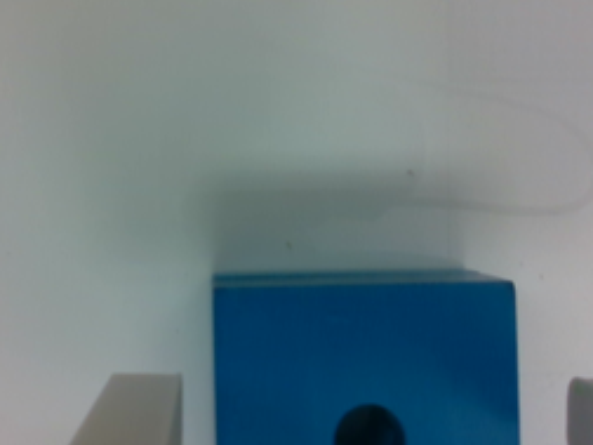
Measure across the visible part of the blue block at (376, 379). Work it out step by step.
True size ≈ 6.8 cm
Endpoints: (217, 379), (516, 379)
Size in the image = 516 − 217 = 299 px
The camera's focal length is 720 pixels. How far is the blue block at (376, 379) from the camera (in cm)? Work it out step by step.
Depth = focal length × true size / size in the image = 720 × 6.8 / 299 = 16.4 cm
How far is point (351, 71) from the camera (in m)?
0.193
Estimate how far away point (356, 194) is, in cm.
19.3
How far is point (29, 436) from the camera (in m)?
0.190
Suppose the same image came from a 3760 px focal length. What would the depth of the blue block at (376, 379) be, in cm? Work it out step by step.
Depth = focal length × true size / size in the image = 3760 × 6.8 / 299 = 85.5 cm
